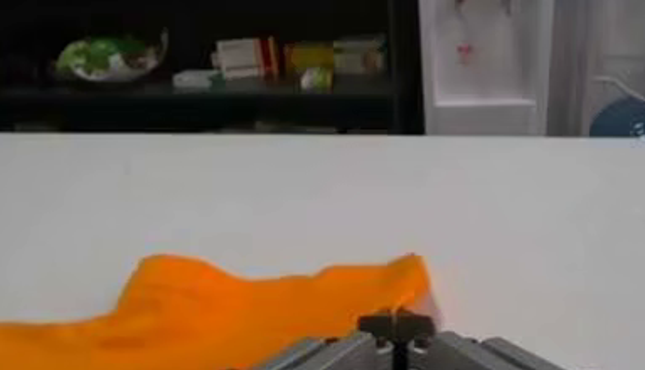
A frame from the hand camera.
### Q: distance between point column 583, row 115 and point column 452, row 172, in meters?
1.22 meters.

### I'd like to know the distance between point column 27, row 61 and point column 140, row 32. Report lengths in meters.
0.38 meters.

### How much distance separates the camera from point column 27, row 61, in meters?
1.92 meters.

